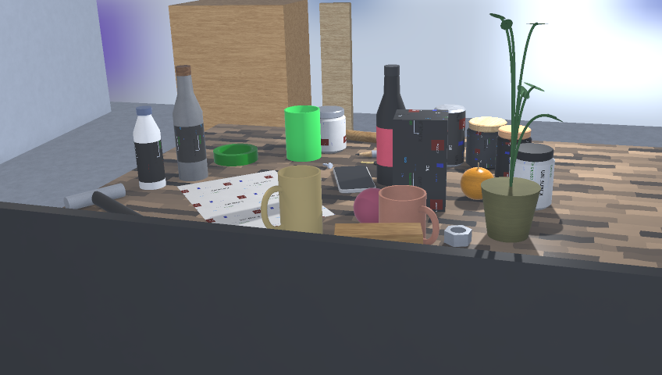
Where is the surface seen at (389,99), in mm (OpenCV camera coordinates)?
(112, -167, 1322)

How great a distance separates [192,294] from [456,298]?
12.44 inches

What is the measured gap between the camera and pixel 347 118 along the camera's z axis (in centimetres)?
442.7

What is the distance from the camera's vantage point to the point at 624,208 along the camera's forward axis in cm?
122.3

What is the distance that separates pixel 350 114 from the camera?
14.469 feet

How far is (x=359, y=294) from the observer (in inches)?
30.08

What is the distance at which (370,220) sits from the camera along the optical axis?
1140 millimetres

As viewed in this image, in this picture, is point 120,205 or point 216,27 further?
point 216,27

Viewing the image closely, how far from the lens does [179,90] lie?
54.53 inches

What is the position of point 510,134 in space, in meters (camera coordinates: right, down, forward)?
(0.342, -0.101, 1.331)

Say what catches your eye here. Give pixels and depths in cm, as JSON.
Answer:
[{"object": "box", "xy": [421, 153], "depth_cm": 119.9}]

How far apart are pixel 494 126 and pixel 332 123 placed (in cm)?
36.1

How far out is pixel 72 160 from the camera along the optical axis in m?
4.904

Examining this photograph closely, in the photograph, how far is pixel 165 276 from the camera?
2.750 feet

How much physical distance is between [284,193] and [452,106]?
0.531 metres

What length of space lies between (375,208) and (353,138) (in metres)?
0.562

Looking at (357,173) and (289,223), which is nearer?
(289,223)
